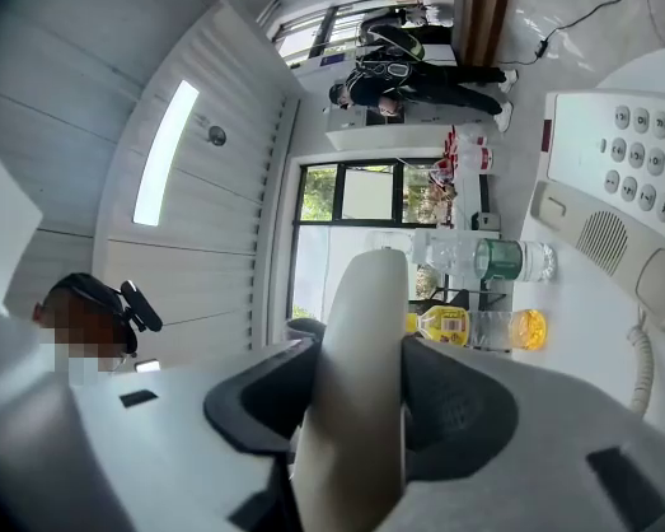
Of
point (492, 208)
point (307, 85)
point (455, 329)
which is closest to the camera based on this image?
point (455, 329)

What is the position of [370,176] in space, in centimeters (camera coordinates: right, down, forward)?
(54.4, -131.6, 256.1)

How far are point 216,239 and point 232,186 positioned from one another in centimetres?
68.3

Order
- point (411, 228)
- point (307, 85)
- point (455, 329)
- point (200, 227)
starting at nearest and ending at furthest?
point (455, 329)
point (200, 227)
point (411, 228)
point (307, 85)

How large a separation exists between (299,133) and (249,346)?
11.133 feet

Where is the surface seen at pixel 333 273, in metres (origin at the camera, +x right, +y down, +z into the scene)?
(0.017, 0.102, 2.754)

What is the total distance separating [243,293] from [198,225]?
3.618ft

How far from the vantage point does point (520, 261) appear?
0.199m

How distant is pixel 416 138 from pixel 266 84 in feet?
7.942

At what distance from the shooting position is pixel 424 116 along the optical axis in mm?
1502

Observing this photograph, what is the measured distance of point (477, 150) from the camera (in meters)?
1.240

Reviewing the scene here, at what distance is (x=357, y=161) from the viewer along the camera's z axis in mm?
2532

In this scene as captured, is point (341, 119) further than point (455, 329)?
Yes

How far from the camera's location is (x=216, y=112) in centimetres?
164.2

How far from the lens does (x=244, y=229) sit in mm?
2463

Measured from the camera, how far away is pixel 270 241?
8.750ft

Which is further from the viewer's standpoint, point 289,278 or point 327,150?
point 289,278

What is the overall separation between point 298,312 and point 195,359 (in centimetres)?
155.2

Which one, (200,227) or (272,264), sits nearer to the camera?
(200,227)

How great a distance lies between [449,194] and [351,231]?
137.5 centimetres

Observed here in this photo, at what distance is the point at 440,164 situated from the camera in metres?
1.901

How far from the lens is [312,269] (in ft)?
9.498

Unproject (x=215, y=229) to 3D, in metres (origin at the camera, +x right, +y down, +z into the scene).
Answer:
(-1.363, -0.391, 2.042)
